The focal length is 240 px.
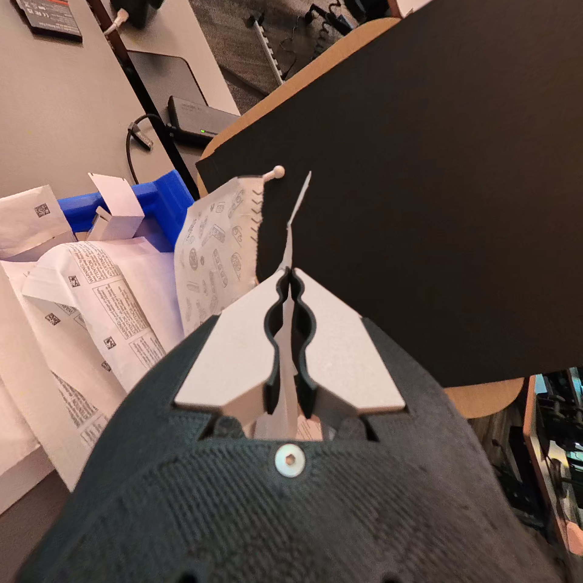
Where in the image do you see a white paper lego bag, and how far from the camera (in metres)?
(214,252), 0.183 metres

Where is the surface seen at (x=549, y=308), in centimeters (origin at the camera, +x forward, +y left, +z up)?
(18.9, -19.9, -1.3)

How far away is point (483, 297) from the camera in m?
0.199

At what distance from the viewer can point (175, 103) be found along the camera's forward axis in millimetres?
375

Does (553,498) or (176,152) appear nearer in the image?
(176,152)

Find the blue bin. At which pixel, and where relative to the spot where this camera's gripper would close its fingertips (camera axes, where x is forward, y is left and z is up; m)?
(164,202), offset (0.166, 0.166, 0.102)

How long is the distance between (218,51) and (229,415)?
1850mm

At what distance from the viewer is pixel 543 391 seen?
184.5cm

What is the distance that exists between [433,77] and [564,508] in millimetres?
2973

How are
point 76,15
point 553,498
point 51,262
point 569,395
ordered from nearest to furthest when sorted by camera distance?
point 51,262 → point 76,15 → point 553,498 → point 569,395

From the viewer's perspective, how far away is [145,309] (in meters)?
0.275

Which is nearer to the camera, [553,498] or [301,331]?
[301,331]

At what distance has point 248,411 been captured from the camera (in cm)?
6.9

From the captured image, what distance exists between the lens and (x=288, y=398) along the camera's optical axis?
0.151 meters

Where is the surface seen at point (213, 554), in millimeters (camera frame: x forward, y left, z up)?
(39, 12, -42)

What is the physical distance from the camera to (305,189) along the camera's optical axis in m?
0.215

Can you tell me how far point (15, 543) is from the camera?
235 mm

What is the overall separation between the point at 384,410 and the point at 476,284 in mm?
187

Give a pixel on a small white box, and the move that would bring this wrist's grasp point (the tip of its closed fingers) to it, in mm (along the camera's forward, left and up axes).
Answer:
[116,220], offset (117, 193, 64)

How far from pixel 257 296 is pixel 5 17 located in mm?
483
